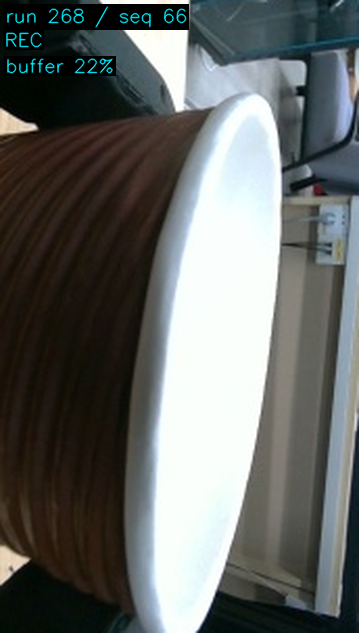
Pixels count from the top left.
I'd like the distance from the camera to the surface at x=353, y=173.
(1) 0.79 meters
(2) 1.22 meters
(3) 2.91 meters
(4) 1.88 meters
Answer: (3) 2.91 meters
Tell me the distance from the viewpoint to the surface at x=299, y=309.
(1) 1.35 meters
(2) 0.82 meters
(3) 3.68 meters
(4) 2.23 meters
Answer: (1) 1.35 meters
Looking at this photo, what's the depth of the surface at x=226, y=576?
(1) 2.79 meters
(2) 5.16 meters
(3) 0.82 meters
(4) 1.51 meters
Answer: (4) 1.51 meters
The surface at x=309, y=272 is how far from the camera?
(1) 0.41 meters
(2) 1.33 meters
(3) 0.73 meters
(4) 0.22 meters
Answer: (2) 1.33 meters
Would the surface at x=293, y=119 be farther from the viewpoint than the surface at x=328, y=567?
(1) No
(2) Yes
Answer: (2) Yes
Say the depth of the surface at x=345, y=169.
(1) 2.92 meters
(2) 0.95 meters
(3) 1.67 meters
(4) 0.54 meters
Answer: (1) 2.92 meters
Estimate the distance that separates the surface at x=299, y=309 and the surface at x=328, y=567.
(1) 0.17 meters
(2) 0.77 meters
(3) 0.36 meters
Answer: (2) 0.77 meters
